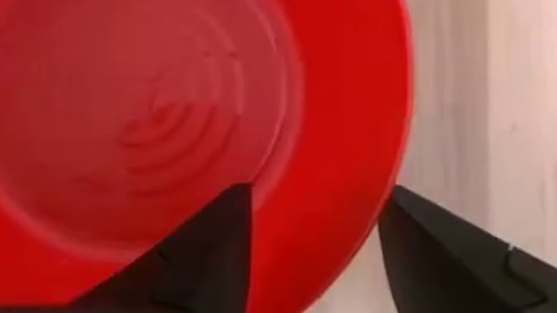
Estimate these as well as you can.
Operator: Compute the depth of point (554,257) in camera coordinates.
(A) 15.1 centimeters
(B) 7.9 centimeters
Robot: A
Operator: How far does the camera sit from point (340,238)?
(A) 21.0 centimeters
(B) 44.0 centimeters
(C) 92.4 centimeters
(D) 10.0 centimeters
Robot: D
Operator: Depth reading at point (296,283)?
(A) 6.4 centimeters
(B) 10.0 centimeters
Robot: B
Operator: Determine whether point (302,192) or point (453,8) is closer to the camera.
(A) point (453,8)
(B) point (302,192)
Robot: B
Operator: distance from camera to point (184,69)?
(A) 20.3 centimeters
(B) 12.9 centimeters
Robot: B
Operator: What's the length of the vector from point (184,69) to point (554,257)?
(A) 7.3 centimeters
(B) 31.8 centimeters
(C) 11.9 centimeters
(D) 19.4 centimeters
Robot: C
